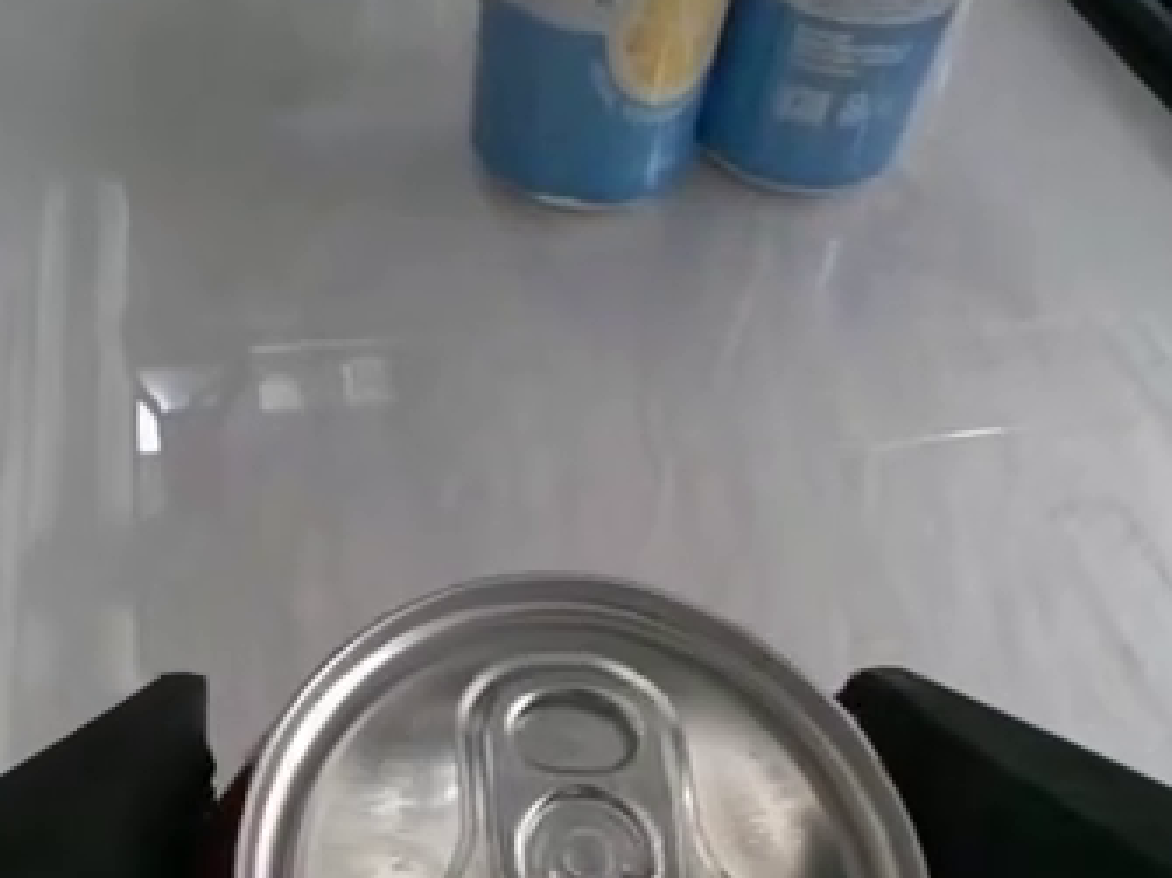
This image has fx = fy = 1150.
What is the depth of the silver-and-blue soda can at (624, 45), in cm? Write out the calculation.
Real size ≈ 5.6 cm
Endpoints: (482, 36), (712, 52)
Apparent size = sqrt((712 - 482)^2 + (52 - 36)^2) = 231 px
Depth = focal length * real size / apparent size = 1150 * 5.6 / 231 = 27.9 cm
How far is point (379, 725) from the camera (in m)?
0.093
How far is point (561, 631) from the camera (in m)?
0.098
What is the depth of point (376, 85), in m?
0.313
